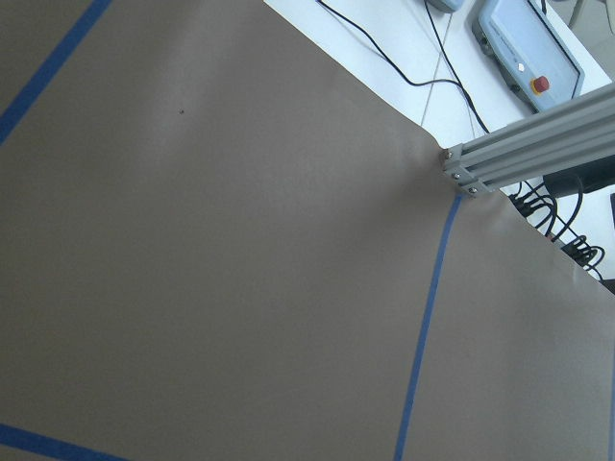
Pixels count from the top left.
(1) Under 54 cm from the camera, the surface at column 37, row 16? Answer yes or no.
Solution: Yes.
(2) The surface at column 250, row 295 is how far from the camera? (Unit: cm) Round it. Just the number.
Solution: 36
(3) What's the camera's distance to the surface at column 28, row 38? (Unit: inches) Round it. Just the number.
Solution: 12
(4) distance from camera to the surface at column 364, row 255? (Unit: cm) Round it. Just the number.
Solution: 43
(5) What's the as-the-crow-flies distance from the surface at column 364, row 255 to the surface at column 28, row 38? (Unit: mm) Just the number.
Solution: 317
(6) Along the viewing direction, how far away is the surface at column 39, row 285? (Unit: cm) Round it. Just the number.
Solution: 28
